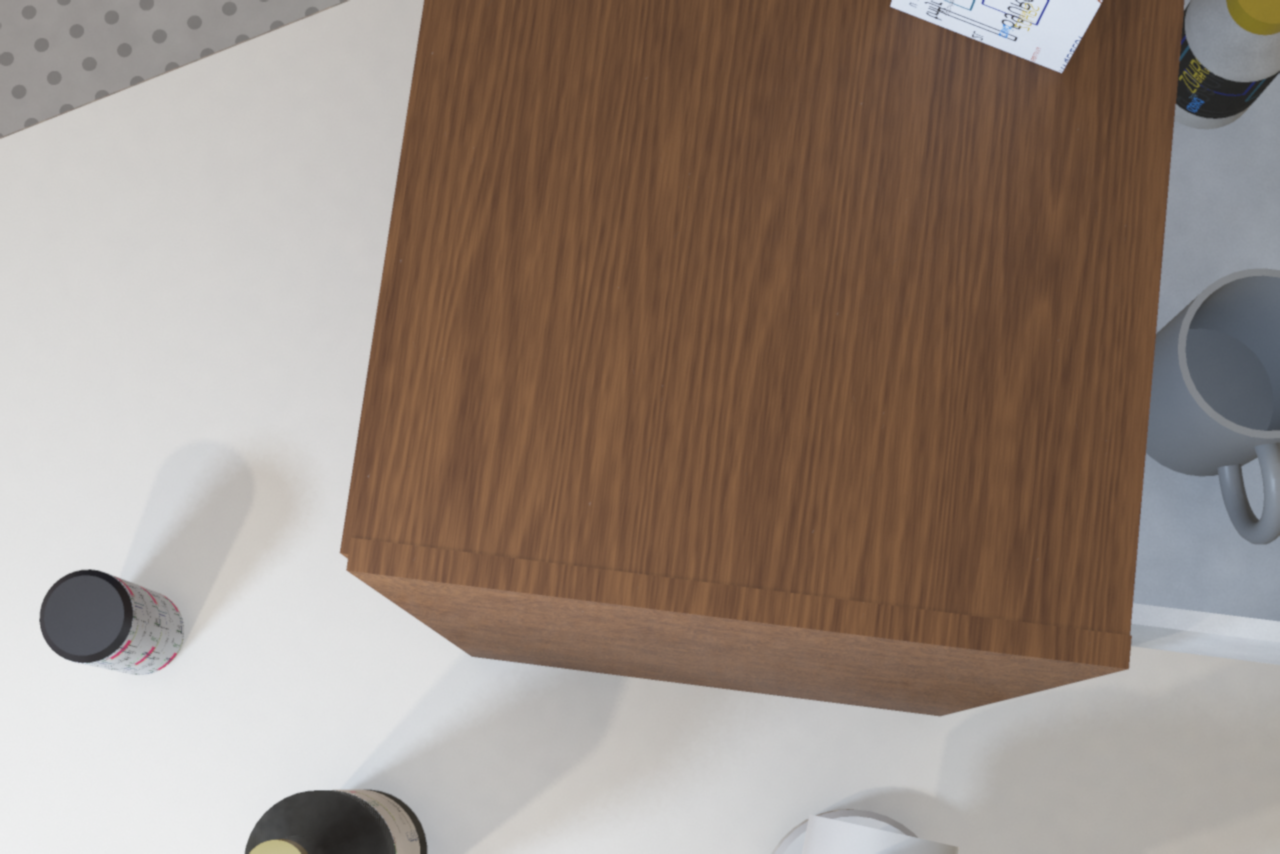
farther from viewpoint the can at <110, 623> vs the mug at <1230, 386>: The can.
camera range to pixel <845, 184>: 79.0 cm.
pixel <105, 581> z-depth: 115.1 cm.
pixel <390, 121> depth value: 133.6 cm.
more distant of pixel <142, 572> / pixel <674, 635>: Pixel <142, 572>.
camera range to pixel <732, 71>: 79.8 cm.
